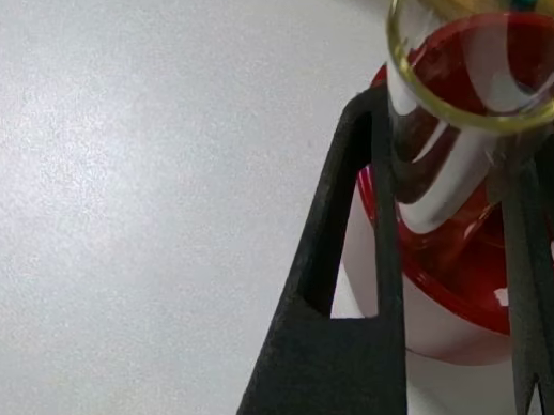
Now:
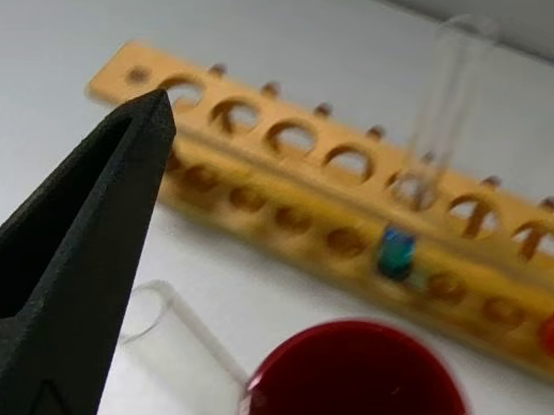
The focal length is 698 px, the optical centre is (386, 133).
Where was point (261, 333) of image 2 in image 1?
[344, 63]
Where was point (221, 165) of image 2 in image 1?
out of view
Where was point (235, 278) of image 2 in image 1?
out of view
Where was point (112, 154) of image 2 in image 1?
on the gripper
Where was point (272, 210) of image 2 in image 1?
out of view
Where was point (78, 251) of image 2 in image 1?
on the gripper
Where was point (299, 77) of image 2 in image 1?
out of view
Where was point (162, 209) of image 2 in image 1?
out of view
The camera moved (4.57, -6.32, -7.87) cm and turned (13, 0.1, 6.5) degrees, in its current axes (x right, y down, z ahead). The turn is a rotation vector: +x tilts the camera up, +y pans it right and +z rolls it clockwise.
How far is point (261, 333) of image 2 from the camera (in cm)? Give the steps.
Match in image 1: (344, 63)
Lens distortion: small
Without the rotation = (344, 63) rotated by (-13, -0.1, -6.5) degrees = (344, 227)
Disparity in y = 227 − 333 = -106 px
Pixels from centre = 227 − 133 = 94 px
Depth = (focal length × move down − pixels from centre × move ahead) / disparity = (698 × (-6.32) − 94 × (-7.87)) / (-106) = (-4411.36 − (-739.78)) / (-106) = -3671.58 / (-106) = 34.6 cm
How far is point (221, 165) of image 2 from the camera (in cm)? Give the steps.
Match in image 1: out of view, so can't triangulate
Depth by eye ≈ 38.9 cm
